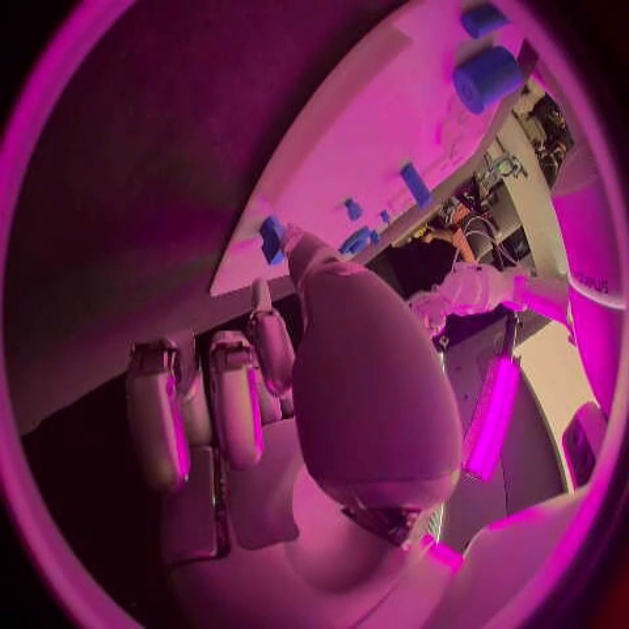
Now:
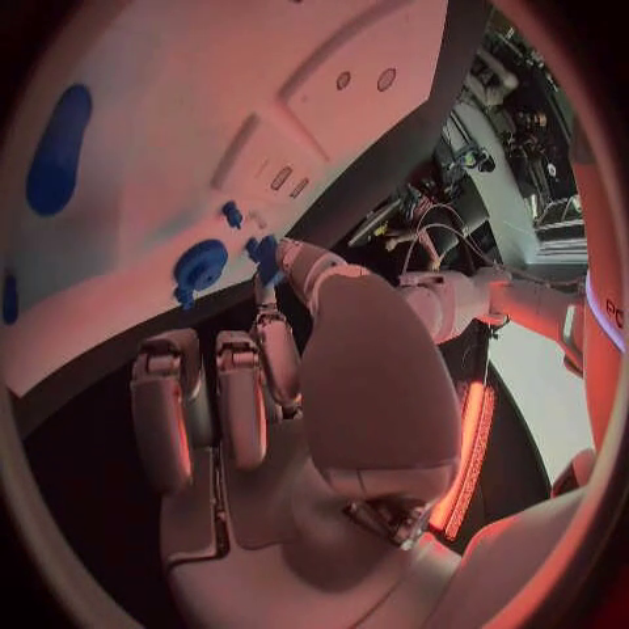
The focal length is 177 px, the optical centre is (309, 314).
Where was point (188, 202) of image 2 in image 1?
[379, 206]
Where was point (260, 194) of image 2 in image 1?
[396, 208]
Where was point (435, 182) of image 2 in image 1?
[474, 197]
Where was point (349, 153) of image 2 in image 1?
[431, 188]
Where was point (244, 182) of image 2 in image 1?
[398, 203]
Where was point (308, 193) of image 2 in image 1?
[406, 208]
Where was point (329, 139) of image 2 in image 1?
[428, 184]
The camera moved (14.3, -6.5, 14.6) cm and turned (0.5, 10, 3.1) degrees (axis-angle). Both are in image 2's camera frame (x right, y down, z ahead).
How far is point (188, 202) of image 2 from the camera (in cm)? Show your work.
Same point in image 1: (379, 206)
Lens distortion: too large to triangulate
Estimated depth ≈ 10.2 cm
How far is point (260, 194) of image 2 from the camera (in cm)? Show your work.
Same point in image 1: (396, 208)
Lens distortion: too large to triangulate
Estimated depth ≈ 14.7 cm
